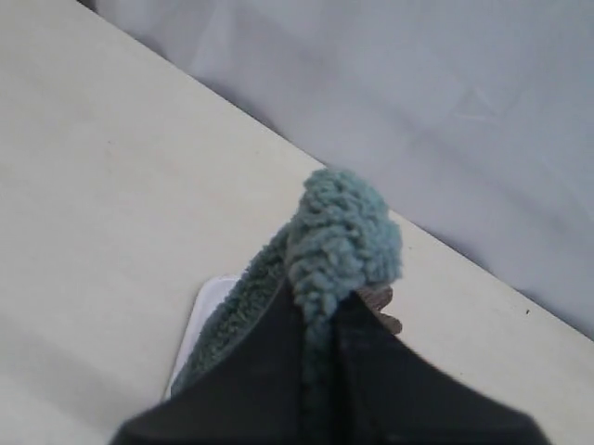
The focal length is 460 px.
farther from camera (the green scarf @ x=342, y=233 vs the spot at x=175, y=246): the spot at x=175, y=246
estimated depth of the spot at x=445, y=108: 49.8 centimetres
more distant of the spot at x=14, y=296 / the spot at x=218, y=140: the spot at x=218, y=140
